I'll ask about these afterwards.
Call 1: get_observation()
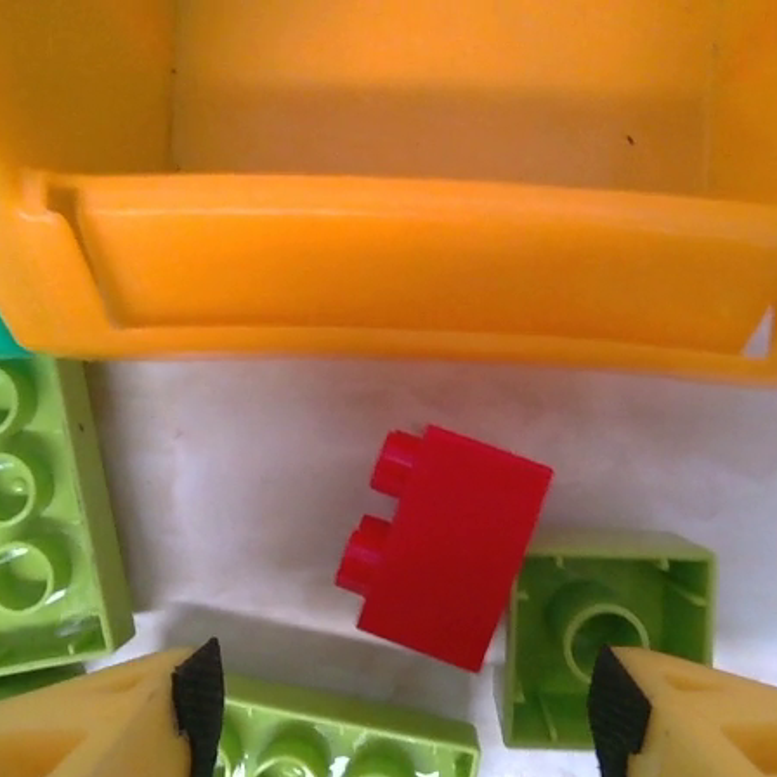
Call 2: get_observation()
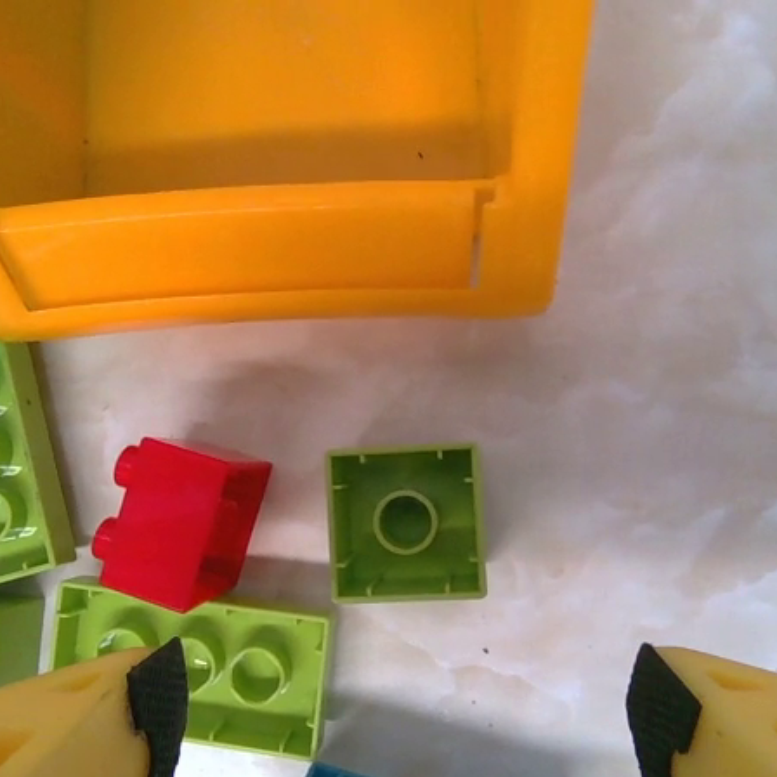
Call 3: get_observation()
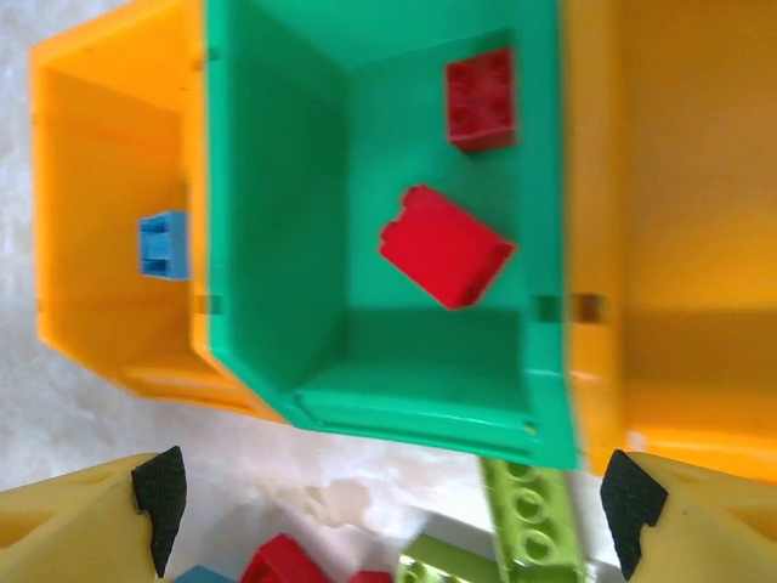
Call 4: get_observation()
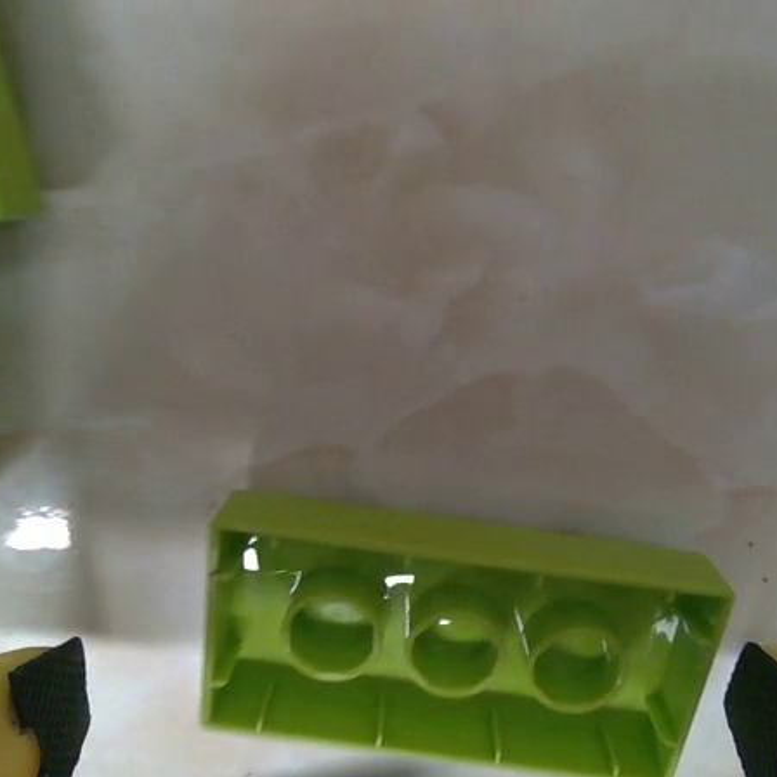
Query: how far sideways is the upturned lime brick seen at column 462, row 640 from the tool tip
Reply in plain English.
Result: In the left-right direction, the upturned lime brick seen at column 462, row 640 is displaced from the claw by 0.8 centimetres to the right.
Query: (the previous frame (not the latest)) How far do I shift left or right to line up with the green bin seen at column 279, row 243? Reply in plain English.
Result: Measured left/right from the fingertips, the green bin seen at column 279, row 243 sits 4.4 centimetres to the left.
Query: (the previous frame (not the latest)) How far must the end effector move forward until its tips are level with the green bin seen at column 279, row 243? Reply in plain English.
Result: The gripper's remaining advance to be level with the green bin seen at column 279, row 243 is 11.5 centimetres.
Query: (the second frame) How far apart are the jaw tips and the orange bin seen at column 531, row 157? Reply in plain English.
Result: Measured from the fingertips, the orange bin seen at column 531, row 157 is 8.5 centimetres away.
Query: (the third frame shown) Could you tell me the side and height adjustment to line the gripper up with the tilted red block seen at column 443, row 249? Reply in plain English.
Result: Along its own axes, the gripper should go toward the tilted red block seen at column 443, row 249 by 2.0 centimetres to the right and 1.2 centimetres up.
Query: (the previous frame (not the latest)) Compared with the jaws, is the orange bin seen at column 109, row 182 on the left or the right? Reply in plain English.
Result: The orange bin seen at column 109, row 182 is positioned to the gripper's left.
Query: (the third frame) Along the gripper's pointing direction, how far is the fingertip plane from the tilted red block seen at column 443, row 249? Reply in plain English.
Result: The approach-axis offset between the TCP and the tilted red block seen at column 443, row 249 is 9.6 centimetres.
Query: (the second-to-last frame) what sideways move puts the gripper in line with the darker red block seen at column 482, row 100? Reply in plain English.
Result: In the left-right direction, the darker red block seen at column 482, row 100 is displaced from the claw by 3.5 centimetres to the right.
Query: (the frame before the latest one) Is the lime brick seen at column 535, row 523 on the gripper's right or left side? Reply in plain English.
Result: Relative to my fingers, the lime brick seen at column 535, row 523 is on my right.
